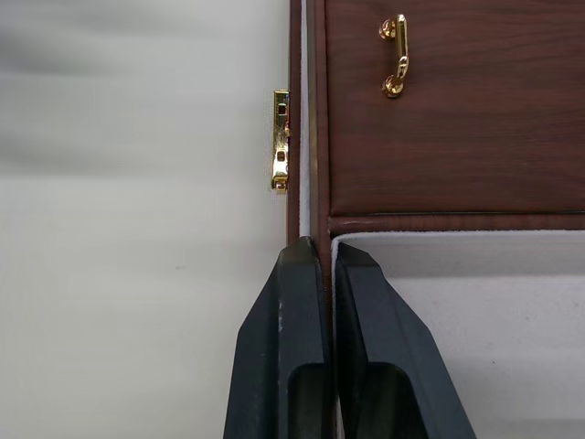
Input: Which of these is closer to the viewer: the spot at pixel <254, 18> or the spot at pixel <485, 297>?
Output: The spot at pixel <485, 297>.
Input: What is the depth value of the small gold handle seen at <397, 55>? Roughly is fine. Say it as you would aloud.
Output: Ten centimetres.
Input: In three-dimensional space, how far apart are the small gold handle seen at <397, 55> and the spot at pixel <388, 155>? Roughly is fine. Say it as you would aloud.
Output: Three centimetres.
Input: Distance of the spot at pixel <366, 22> from camera < 4 centimetres? Reply YES or NO.
Output: NO.
Input: please estimate depth for the spot at pixel <343, 26>
Roughly is fine. Say it as you would aloud.
Output: Ten centimetres.
Input: Depth of the spot at pixel <430, 205> from the viewer? Roughly is fine. Say it as you would aloud.
Output: Nine centimetres.
Input: How much distance lies between the spot at pixel <409, 106> and the spot at pixel <343, 26>, point to point? Roughly is fine. Say it as you would aloud.
Output: Three centimetres.
Input: Tell me how far into the scene the spot at pixel <409, 106> sits, measured from the camera. Roughly is fine. Say it as you would aloud.
Output: Ten centimetres.
